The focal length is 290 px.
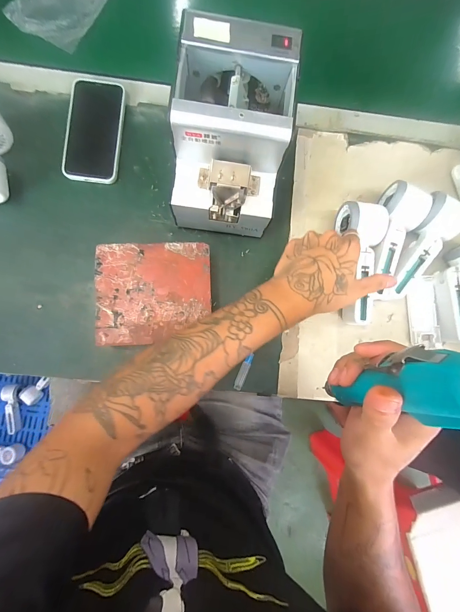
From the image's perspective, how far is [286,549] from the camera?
1.076 meters

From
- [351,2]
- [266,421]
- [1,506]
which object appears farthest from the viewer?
[351,2]

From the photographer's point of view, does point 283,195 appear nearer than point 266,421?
Yes

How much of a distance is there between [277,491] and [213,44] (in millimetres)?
1327

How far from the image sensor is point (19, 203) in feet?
1.325

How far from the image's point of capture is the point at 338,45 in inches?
34.60

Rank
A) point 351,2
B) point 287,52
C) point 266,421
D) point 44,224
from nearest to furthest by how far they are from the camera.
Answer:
point 287,52
point 44,224
point 266,421
point 351,2

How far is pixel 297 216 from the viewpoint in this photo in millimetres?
431

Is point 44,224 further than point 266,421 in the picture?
No

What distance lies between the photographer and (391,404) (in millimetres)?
192

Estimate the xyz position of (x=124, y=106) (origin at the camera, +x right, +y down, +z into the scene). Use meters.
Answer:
(-0.155, -0.292, 0.421)

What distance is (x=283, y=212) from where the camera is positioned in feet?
1.409

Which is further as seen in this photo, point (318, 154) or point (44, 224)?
point (318, 154)

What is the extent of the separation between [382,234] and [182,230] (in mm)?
278

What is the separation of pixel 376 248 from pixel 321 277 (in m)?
0.138

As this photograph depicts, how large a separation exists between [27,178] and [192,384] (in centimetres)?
37.7

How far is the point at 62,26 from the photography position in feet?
1.454

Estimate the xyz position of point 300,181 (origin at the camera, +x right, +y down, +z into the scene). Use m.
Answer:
(0.106, -0.189, 0.436)

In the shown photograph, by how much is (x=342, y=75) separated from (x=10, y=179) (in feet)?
3.437

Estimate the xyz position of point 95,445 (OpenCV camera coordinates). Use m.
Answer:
(-0.115, 0.120, 0.248)

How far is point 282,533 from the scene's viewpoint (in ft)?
3.593

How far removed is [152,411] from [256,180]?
0.925ft

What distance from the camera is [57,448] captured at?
236mm
